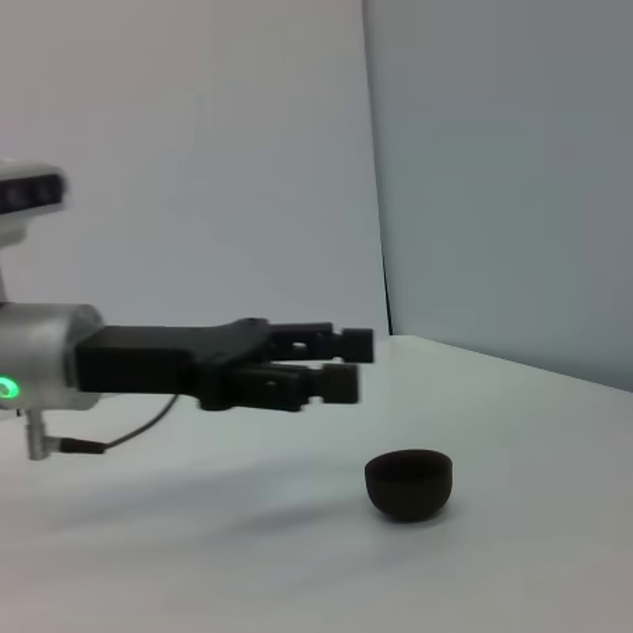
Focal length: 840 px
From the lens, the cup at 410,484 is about 46.8 cm away.
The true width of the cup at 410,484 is 4.8 cm.
